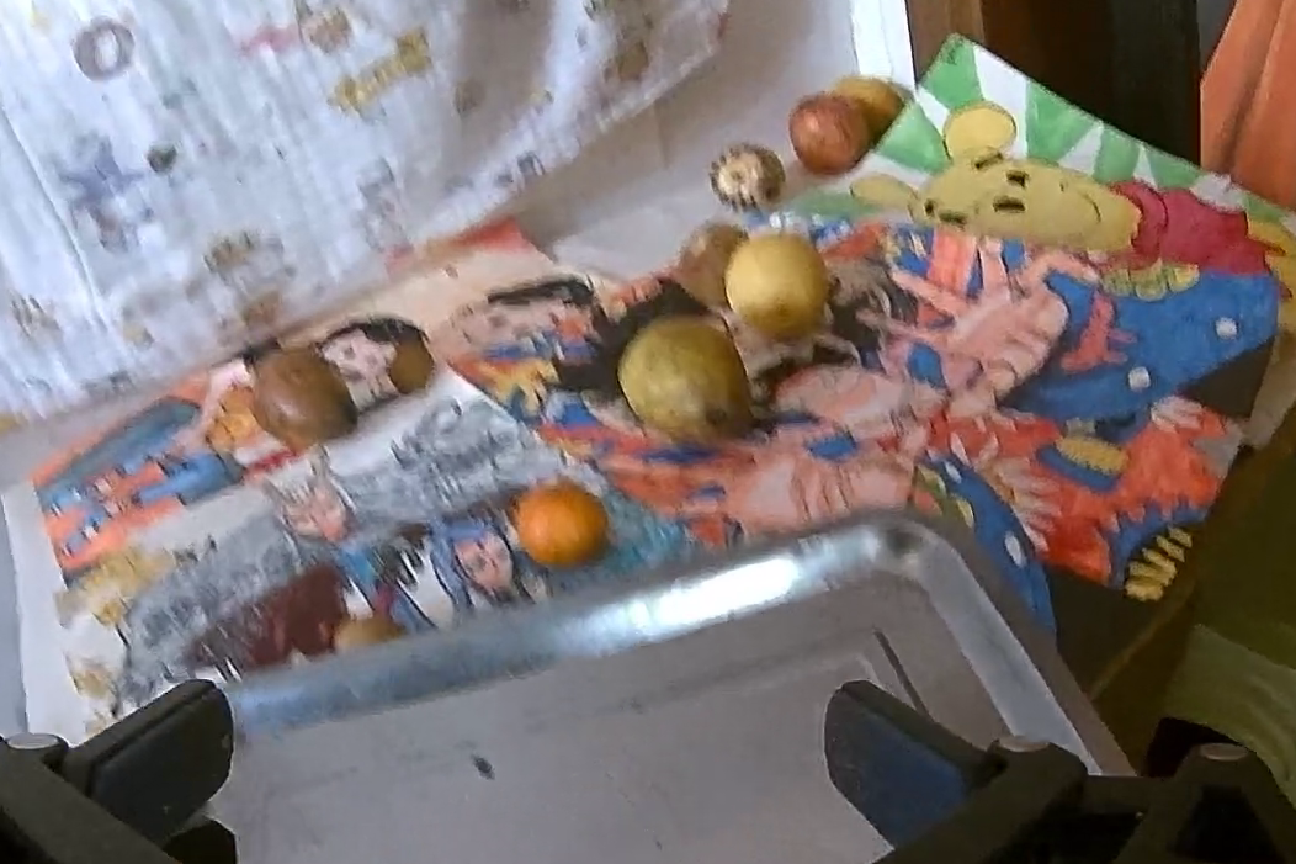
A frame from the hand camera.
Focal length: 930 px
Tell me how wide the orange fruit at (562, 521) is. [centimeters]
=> 3.6
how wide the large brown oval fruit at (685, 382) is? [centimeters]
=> 5.6
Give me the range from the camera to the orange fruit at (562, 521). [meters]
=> 0.361
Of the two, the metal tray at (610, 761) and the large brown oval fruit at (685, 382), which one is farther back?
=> large brown oval fruit
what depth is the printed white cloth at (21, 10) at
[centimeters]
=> 41.7
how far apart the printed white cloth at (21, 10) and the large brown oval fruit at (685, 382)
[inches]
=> 16.4
